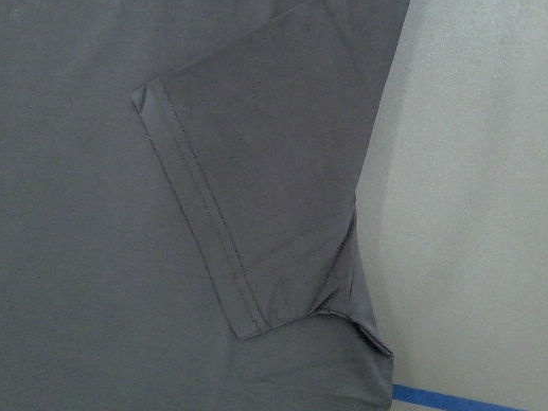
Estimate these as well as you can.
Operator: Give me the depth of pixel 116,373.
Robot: From where the picture was taken, pixel 116,373 is about 33.2 centimetres away.
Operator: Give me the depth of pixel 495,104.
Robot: From where the picture was taken, pixel 495,104 is about 28.4 centimetres away.
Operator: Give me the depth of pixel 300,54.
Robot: From where the picture was taken, pixel 300,54 is about 30.3 centimetres away.
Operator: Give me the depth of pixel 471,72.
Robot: From where the picture was taken, pixel 471,72 is about 28.6 centimetres away.
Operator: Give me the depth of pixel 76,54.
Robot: From where the picture was taken, pixel 76,54 is about 32.9 centimetres away.
